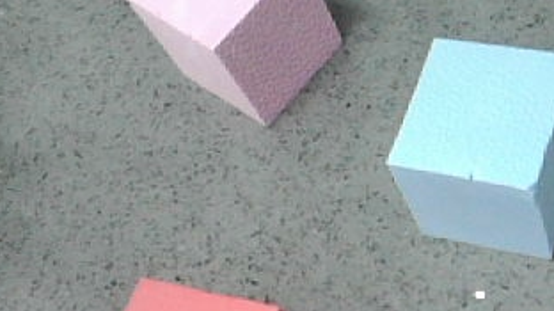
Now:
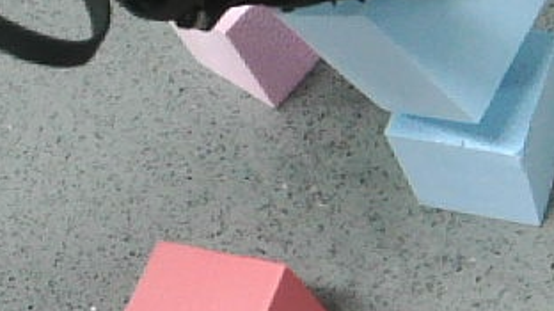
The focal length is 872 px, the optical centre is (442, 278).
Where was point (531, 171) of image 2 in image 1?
[544, 203]
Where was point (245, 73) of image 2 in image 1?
[235, 89]
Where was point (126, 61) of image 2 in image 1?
[108, 73]
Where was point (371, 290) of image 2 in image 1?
out of view
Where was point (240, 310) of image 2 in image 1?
out of view
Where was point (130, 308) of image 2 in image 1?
out of view
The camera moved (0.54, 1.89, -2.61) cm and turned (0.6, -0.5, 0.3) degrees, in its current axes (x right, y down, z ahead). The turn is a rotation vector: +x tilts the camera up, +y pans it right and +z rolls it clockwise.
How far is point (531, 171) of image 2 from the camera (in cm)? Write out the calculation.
Same point in image 1: (544, 203)
Lens distortion: small
With the camera's turn undone = (544, 203) rotated by (-0.6, 0.5, -0.3) degrees = (551, 212)
Disparity in y = 212 - 171 = 41 px
Pixels from centre = 212 - 278 = -66 px
Depth = (focal length × move down - pixels from centre × move ahead) / disparity = (872 × 1.89 - (-66) × (-2.61)) / 41 = (1648.08 - 172.26) / 41 = 1475.82 / 41 = 36.0 cm
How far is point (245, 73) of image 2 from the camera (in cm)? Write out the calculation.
Same point in image 1: (235, 89)
Lens distortion: small
With the camera's turn undone = (235, 89) rotated by (-0.6, 0.5, -0.3) degrees = (243, 100)
Disparity in y = 100 - 73 = 27 px
Pixels from centre = 100 - 278 = -178 px
Depth = (focal length × move down - pixels from centre × move ahead) / disparity = (872 × 1.89 - (-178) × (-2.61)) / 27 = (1648.08 - 464.58) / 27 = 1183.5 / 27 = 43.8 cm
